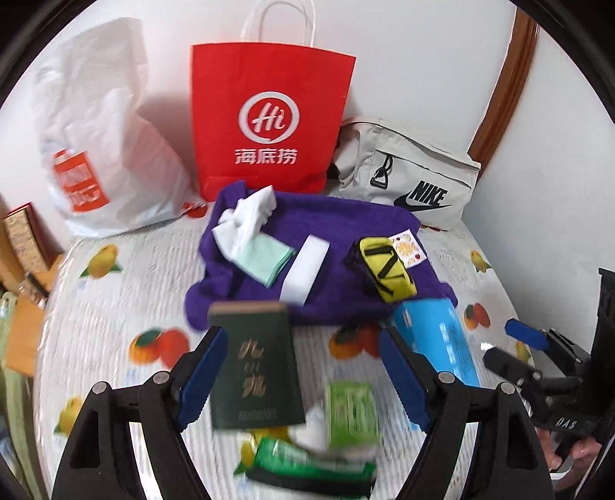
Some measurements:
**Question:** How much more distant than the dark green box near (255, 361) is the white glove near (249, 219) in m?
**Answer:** It's 0.115m deeper.

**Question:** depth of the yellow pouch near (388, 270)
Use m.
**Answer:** Estimated at 0.330m.

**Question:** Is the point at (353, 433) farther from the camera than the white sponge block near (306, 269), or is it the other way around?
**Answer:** The white sponge block near (306, 269) is deeper.

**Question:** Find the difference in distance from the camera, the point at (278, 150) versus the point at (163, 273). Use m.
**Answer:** The point at (278, 150) is 0.050m farther back.

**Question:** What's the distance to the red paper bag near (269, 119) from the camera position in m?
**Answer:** Close to 0.289m.

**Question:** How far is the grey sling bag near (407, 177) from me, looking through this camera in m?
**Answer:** 0.376m, roughly.

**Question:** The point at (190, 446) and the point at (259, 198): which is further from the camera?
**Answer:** That's the point at (259, 198).

